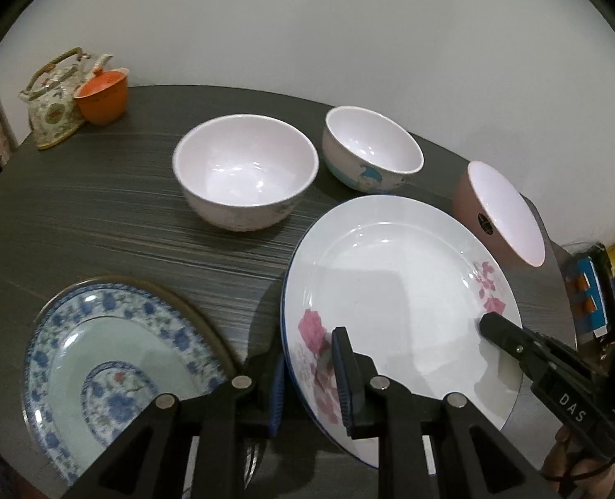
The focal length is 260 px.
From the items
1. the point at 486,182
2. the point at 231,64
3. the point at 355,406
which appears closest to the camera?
the point at 355,406

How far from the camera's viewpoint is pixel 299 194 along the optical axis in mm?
168

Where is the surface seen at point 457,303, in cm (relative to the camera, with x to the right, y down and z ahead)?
(10.2, 3.6, 15.1)

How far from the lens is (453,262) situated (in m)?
0.162

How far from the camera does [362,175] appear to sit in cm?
22.0

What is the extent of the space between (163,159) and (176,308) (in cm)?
17.5

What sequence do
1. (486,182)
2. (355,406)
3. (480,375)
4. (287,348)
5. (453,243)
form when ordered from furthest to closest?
1. (486,182)
2. (453,243)
3. (480,375)
4. (287,348)
5. (355,406)

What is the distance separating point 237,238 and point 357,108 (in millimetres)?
193

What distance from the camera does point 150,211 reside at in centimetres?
19.9

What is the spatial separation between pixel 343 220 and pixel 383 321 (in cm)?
6.1

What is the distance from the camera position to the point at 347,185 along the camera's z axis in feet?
0.812

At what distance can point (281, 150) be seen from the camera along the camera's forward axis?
21.3 centimetres

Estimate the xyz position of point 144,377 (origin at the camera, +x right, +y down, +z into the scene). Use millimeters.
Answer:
(-108, 82, 127)

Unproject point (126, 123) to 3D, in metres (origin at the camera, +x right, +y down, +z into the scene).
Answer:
(-0.245, -0.176, 0.253)

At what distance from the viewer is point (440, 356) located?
0.435ft

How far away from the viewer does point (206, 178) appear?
0.203 m

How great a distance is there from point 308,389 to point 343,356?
2.2 centimetres

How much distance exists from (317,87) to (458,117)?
0.243 metres

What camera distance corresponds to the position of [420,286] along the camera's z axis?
151 mm

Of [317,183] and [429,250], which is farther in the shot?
[317,183]

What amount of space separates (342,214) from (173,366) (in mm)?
144

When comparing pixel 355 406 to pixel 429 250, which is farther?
pixel 429 250

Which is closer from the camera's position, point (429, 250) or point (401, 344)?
point (401, 344)
